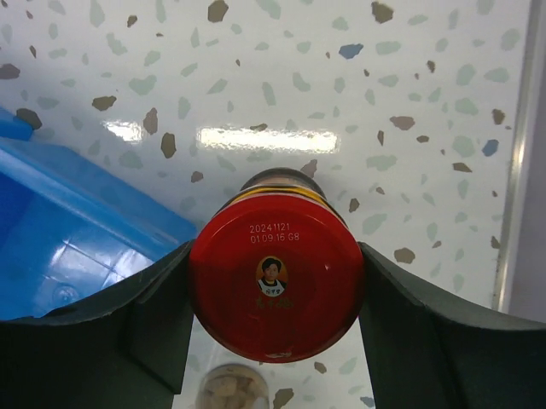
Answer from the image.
> Report the depth value at the spot at (170, 41). Answer in centimetres. Roughly is fine.
26
> Find out if the spot at (49, 176) is farther than 32 cm from the camera
(yes/no)
no
> So is the spot at (394, 38) further from the camera than 18 cm, would you say? (yes/no)
yes
> What's the z-distance of the spot at (117, 126) from the camera (centimetres)? Roughly is fine.
27
> how far away is the spot at (374, 129) from the camera in this shot
Answer in centimetres. Roughly is fine.
28
> The spot at (460, 238) is how far from the camera (centimetres)? Roughly is fine.
29
> What depth does the camera see the spot at (103, 108) at (centimetres)? Roughly is fine.
27
